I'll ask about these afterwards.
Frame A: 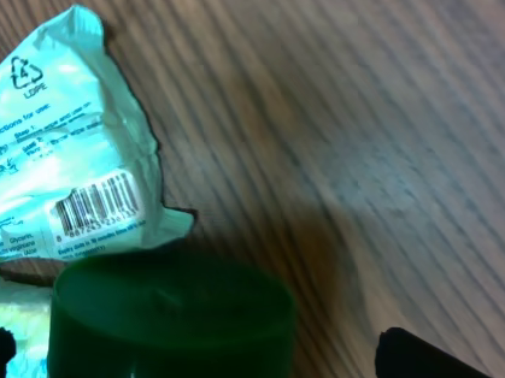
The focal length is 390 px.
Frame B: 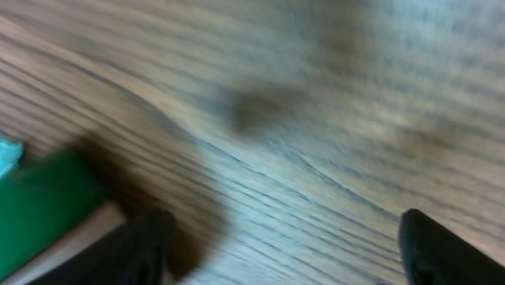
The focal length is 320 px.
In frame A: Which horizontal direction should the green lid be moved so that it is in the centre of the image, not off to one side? Right.
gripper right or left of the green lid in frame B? Right.
